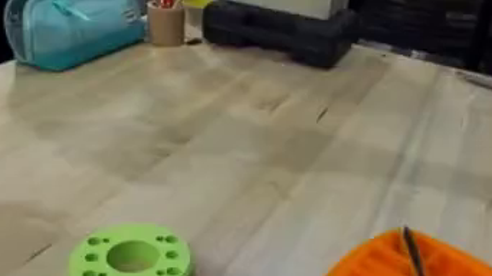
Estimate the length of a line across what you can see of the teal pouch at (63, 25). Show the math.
Real size ≈ 20.9 cm
Edge pixels: (8, 36), (140, 11)
Size in pixels = sqrt((140 - 8)^2 + (36 - 11)^2) = 134 px
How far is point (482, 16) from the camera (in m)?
1.658
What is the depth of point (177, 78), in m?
0.744
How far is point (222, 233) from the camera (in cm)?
45.9
